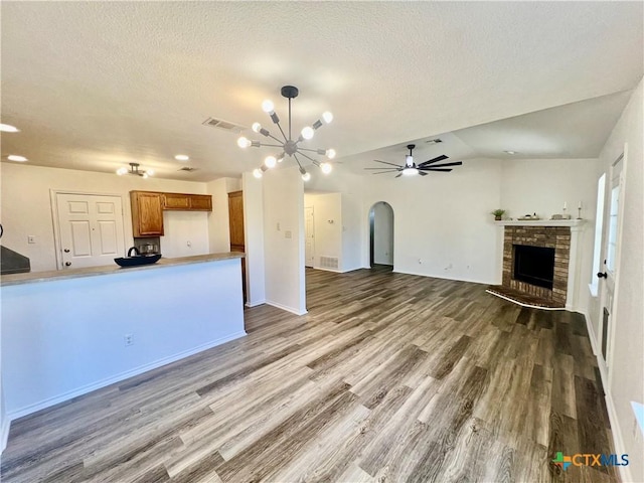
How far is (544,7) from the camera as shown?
116 cm

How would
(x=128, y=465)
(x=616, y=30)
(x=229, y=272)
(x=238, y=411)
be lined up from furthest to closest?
(x=229, y=272), (x=238, y=411), (x=128, y=465), (x=616, y=30)

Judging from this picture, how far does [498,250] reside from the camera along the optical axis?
593 centimetres

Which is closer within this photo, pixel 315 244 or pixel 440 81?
pixel 440 81

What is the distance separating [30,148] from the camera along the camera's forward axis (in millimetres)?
3174

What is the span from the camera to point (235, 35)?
134cm

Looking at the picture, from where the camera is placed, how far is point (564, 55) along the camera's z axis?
1494 millimetres

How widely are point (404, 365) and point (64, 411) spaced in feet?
10.4

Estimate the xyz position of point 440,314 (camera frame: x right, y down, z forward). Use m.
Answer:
(1.98, 1.22, 4.32)

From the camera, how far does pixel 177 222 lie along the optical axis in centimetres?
564

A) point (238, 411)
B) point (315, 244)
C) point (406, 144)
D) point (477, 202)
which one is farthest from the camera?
point (315, 244)

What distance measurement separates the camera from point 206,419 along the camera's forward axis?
6.86ft

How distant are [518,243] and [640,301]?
4.58 meters

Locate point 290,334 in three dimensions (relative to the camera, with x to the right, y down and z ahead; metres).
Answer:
(-0.45, 1.32, 3.65)

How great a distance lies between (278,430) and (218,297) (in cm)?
194

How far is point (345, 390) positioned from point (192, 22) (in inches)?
112

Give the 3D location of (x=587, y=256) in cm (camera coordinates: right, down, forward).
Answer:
(458, 25, 446)

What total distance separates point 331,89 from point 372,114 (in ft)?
1.97

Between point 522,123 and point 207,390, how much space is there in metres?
4.54

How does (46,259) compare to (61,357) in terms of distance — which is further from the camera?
(46,259)

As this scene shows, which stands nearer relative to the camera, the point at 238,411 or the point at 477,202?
the point at 238,411

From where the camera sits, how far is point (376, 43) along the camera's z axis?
55.4 inches

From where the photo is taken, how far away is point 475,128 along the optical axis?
356cm
